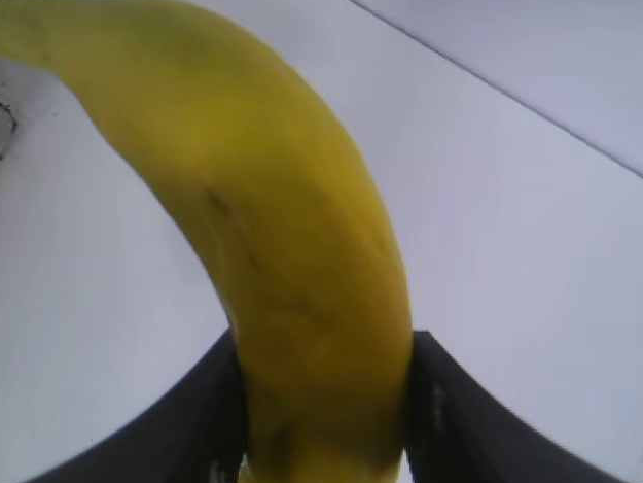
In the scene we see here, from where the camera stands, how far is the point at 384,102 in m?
0.356

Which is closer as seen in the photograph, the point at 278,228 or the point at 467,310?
the point at 278,228

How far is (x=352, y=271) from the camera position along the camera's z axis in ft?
0.292

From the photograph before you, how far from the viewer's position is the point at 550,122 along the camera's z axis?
1.213ft

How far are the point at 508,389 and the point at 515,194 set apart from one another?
0.441 feet

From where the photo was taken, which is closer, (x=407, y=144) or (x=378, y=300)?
(x=378, y=300)

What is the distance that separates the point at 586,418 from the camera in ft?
1.217

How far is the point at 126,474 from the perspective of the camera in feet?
0.217

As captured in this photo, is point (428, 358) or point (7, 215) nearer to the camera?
point (428, 358)

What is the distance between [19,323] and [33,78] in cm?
15.2

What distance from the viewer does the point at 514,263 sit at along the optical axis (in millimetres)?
365

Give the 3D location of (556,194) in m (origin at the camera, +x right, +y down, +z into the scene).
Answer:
(0.164, -0.033, 0.369)

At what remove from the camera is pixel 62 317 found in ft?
1.092

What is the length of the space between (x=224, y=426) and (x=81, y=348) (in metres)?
0.277

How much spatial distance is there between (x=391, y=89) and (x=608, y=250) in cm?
19.0

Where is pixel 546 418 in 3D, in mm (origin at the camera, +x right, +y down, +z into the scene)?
(155, 122, 368)

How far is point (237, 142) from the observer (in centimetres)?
8.5

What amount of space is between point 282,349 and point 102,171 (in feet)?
0.933

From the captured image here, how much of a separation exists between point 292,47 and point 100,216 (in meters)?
0.165

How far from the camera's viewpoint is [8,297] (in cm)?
33.0

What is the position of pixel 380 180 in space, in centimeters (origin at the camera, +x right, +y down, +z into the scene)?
(4.0, -4.1, 35.5)
